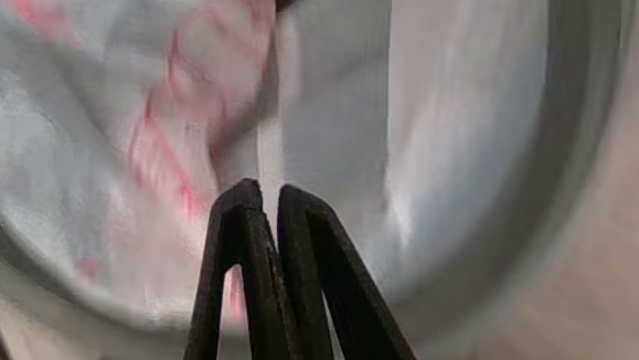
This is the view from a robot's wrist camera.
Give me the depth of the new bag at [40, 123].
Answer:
25 cm
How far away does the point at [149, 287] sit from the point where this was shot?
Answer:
25 cm
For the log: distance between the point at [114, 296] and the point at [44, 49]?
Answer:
10 cm
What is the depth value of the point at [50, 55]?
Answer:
26 cm
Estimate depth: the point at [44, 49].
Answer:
26 cm
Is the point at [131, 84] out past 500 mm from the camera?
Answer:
no
